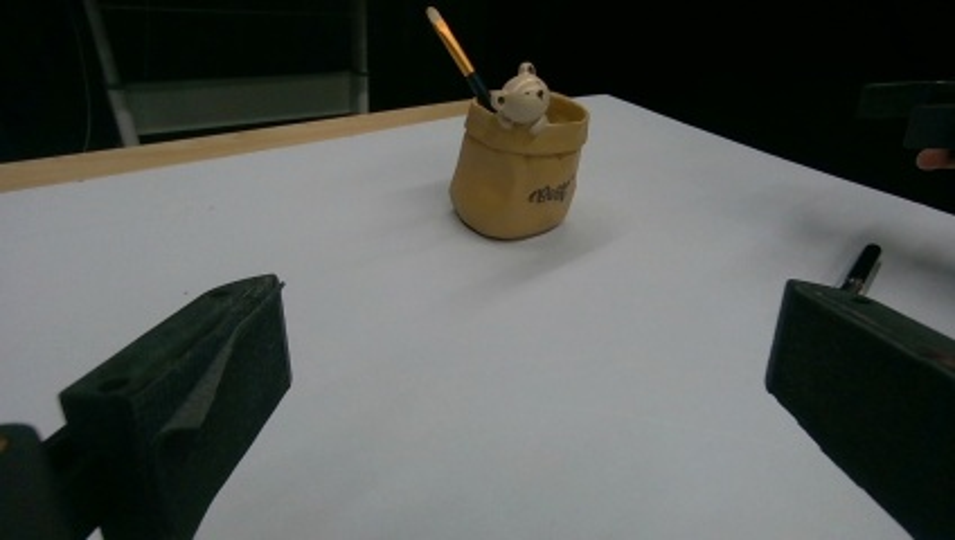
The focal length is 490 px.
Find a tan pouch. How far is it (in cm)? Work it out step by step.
Pixel: (514, 172)
Endpoints: (459, 152), (574, 175)
Size in pixels = √((574 - 459)² + (175 - 152)²) = 117 px
Actual size ≈ 7.5 cm
Depth = focal length × actual size / size in pixels = 490 × 7.5 / 117 = 31.4 cm
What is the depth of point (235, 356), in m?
0.07
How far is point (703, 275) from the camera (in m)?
0.32
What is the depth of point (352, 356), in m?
0.22
